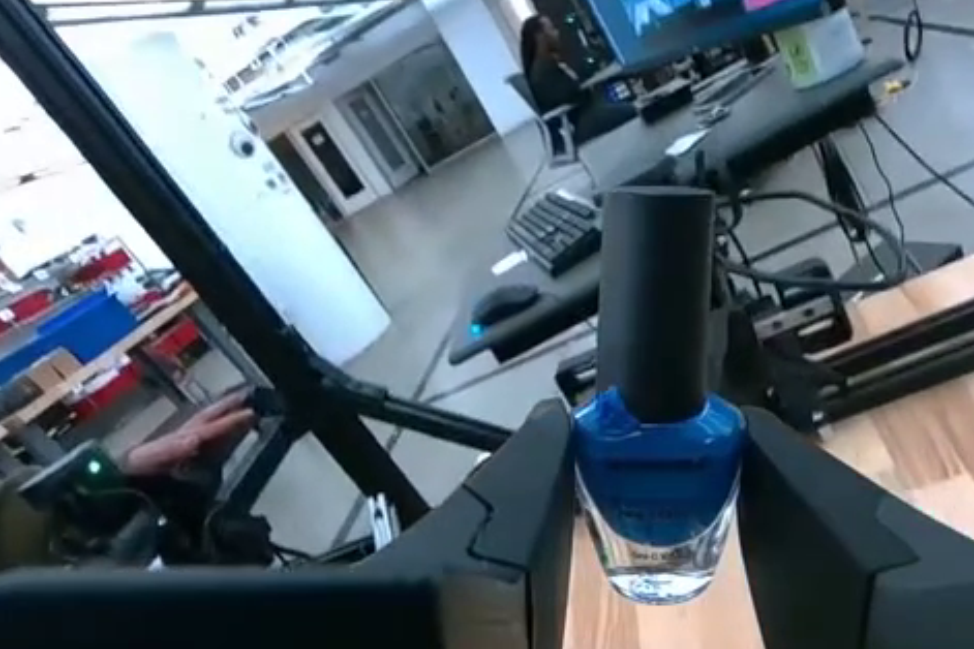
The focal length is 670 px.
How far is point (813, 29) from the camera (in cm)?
91.9
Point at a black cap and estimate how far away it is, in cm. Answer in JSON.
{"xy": [658, 222], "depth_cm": 8.4}
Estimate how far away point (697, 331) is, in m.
0.09
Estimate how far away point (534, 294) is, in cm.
105.6
